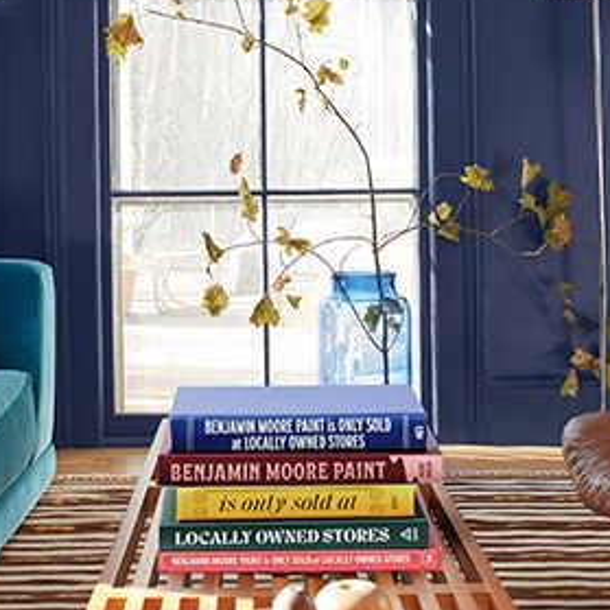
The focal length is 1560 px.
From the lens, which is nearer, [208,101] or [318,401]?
[318,401]

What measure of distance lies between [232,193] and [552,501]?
171 centimetres

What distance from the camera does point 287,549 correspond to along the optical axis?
185 cm

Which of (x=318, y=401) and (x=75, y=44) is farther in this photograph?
(x=75, y=44)

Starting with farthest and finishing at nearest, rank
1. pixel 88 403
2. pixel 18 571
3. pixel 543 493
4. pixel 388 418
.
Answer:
pixel 88 403 > pixel 543 493 > pixel 18 571 > pixel 388 418

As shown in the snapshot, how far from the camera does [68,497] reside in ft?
14.5

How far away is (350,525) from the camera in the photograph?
1869 millimetres

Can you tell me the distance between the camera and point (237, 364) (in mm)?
5491

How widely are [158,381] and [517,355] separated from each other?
1247 mm

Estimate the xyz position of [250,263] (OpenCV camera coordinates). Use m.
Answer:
(-0.19, -0.14, 5.45)

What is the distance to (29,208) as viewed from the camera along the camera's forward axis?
530 centimetres

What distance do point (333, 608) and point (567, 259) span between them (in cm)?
404

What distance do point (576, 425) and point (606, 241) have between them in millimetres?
2248

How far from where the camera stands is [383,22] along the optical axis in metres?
5.51

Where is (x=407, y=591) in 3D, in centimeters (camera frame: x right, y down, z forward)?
(12, 33, 180)

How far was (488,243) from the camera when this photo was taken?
5.33 meters

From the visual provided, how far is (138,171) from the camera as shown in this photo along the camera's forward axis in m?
5.46

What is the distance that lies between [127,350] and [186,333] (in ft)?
0.71

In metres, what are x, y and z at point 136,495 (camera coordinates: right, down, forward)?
(-0.24, 0.27, 2.19)

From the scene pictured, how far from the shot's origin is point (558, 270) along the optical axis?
5337 millimetres

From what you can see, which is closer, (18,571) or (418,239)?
(18,571)

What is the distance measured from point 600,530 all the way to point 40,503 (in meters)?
1.53

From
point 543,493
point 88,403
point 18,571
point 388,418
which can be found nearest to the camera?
point 388,418
